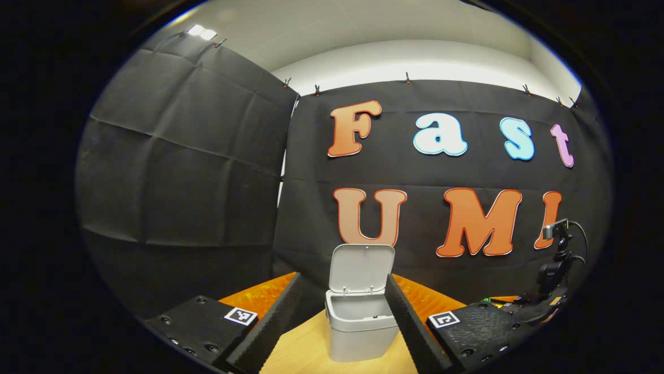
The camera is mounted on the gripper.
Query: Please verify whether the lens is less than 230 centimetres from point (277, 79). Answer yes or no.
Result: yes
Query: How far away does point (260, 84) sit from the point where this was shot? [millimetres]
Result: about 809 millimetres
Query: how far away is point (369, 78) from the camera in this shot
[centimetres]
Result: about 99.4 centimetres
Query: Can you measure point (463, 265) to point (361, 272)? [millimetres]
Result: about 463 millimetres
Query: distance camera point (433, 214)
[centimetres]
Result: about 63.7 centimetres
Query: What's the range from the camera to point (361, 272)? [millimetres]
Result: about 523 millimetres
